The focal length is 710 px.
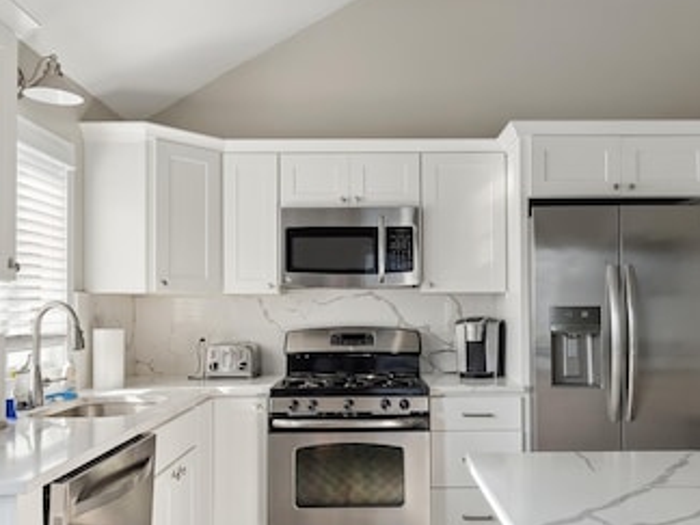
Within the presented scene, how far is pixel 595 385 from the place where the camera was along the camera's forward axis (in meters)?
3.07

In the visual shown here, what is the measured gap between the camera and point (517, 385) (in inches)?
130

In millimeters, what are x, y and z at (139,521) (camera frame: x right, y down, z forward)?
(-668, 836, 2307)

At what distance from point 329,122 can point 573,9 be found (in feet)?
4.97

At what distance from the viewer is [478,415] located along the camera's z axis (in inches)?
128

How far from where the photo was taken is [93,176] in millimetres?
3507

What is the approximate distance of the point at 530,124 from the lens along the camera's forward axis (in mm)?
3254

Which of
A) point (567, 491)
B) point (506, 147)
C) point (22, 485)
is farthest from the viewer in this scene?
point (506, 147)

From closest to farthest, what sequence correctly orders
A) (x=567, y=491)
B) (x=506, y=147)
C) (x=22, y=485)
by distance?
(x=567, y=491) → (x=22, y=485) → (x=506, y=147)

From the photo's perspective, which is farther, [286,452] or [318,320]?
[318,320]

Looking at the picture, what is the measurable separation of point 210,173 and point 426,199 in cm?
110

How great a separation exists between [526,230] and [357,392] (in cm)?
108

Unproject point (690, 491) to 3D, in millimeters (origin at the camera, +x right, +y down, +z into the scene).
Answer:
(562, 378, 1106)

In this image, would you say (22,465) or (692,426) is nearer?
(22,465)

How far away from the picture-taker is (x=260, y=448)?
3358 mm

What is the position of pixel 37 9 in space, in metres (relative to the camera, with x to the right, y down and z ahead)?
(-1.11, -0.90, 2.70)

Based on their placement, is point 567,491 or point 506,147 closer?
point 567,491

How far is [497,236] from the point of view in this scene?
3587mm

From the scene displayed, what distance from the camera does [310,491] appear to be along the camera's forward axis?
3252 millimetres

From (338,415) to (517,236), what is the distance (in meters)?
1.18

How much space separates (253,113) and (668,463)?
321 cm

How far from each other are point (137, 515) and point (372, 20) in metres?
2.89

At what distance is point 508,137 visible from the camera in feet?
11.3
